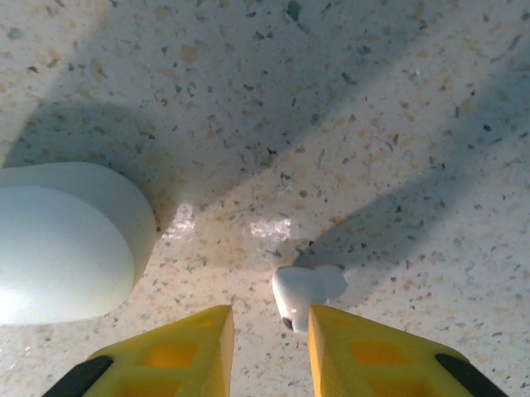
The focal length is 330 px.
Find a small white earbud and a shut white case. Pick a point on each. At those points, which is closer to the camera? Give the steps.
Small white earbud: at (304, 294), depth ≈ 10.0 cm
Shut white case: at (67, 249), depth ≈ 7.4 cm
Compare the depths: 7.4 < 10.0
Answer: shut white case
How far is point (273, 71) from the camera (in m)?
0.081
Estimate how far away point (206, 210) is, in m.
0.099
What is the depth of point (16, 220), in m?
0.071
